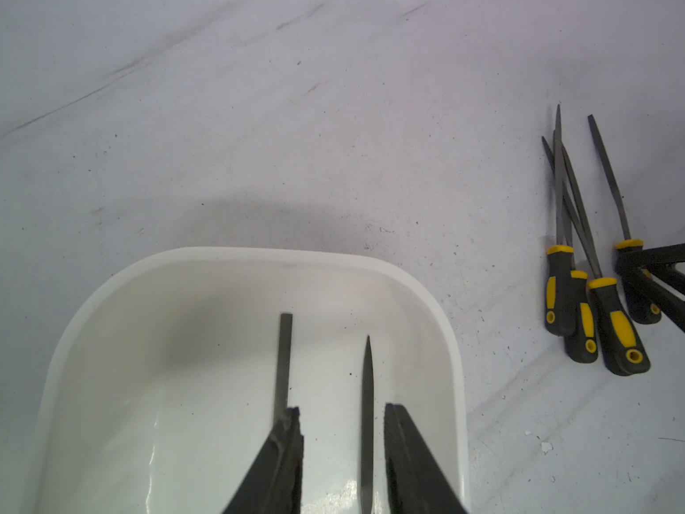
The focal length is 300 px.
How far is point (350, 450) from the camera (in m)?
0.18
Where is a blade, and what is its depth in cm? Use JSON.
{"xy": [594, 129], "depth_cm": 25.9}
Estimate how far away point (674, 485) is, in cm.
21.5
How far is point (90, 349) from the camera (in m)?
0.13
